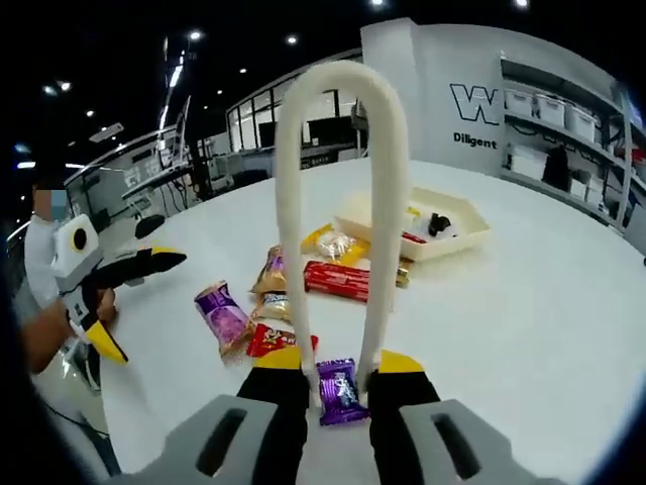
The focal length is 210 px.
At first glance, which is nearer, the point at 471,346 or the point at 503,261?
the point at 471,346

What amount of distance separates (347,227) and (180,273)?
0.229 meters

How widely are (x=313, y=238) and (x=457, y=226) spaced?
0.208m

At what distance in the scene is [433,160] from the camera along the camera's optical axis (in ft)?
7.308

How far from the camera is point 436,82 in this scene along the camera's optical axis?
5.482ft

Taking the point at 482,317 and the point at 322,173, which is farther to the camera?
the point at 322,173

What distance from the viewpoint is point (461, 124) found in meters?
1.772

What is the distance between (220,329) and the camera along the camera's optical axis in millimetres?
139

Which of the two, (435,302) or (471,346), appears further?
(435,302)

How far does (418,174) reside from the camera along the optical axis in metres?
0.627

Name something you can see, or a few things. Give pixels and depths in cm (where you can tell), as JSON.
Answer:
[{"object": "purple packet", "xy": [222, 313], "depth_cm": 14.9}, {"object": "small purple candy", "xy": [338, 392]}, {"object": "long red packet", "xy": [338, 281], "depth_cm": 18.2}, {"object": "cream container", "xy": [474, 237], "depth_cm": 20.4}]

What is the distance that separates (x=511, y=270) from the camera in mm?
191

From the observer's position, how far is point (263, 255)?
254 mm

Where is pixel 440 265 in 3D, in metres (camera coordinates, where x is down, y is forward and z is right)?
(0.014, 0.213, 0.116)

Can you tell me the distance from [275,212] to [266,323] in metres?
0.261

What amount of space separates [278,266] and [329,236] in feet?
0.227

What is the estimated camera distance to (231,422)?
4.2 centimetres

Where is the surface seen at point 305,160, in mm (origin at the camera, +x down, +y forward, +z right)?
(-959, 2051, -298)
